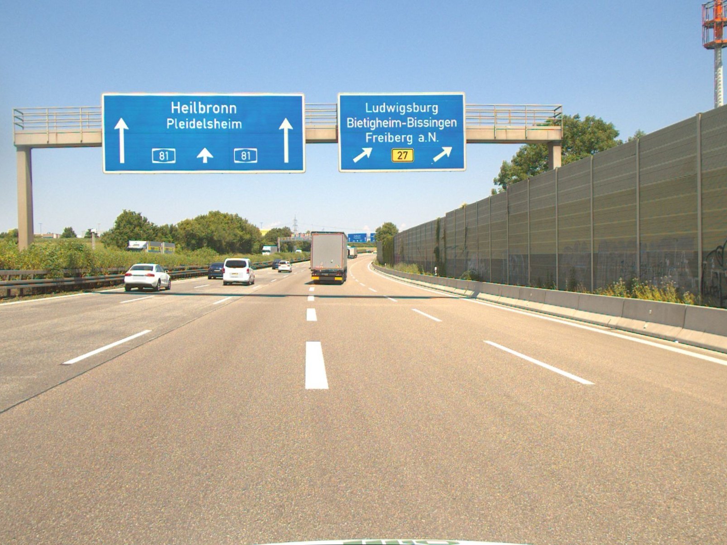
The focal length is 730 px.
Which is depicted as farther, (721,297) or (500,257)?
(500,257)

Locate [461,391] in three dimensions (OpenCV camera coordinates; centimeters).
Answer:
(124, 143, 929)

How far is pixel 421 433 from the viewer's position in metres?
6.95

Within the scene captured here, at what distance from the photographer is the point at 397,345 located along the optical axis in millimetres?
14689

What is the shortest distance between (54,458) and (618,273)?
902 inches

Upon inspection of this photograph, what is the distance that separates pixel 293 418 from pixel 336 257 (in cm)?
4896

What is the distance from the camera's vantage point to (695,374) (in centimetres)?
1126

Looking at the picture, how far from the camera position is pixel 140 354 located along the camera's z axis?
492 inches

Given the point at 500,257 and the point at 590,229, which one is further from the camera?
the point at 500,257

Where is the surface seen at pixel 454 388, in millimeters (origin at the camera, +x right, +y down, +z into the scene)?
(1174, 1429, 9516)

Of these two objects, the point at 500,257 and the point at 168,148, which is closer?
the point at 168,148

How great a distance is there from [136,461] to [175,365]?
555 centimetres

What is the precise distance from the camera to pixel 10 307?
24444 millimetres

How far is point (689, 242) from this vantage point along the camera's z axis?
68.1 feet

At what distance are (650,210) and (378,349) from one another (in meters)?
13.2

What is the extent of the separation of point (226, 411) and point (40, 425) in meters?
1.80

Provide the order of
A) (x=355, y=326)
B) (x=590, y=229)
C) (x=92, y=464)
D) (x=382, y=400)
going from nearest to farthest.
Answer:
(x=92, y=464) → (x=382, y=400) → (x=355, y=326) → (x=590, y=229)

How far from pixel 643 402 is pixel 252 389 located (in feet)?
15.5

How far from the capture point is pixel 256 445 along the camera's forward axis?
631 cm

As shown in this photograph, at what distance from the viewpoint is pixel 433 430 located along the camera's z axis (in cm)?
699

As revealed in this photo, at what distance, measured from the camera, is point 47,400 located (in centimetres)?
814

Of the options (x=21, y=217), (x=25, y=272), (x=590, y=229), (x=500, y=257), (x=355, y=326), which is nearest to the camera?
(x=355, y=326)

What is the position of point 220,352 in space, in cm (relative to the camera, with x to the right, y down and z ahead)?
(-254, 135, 1298)
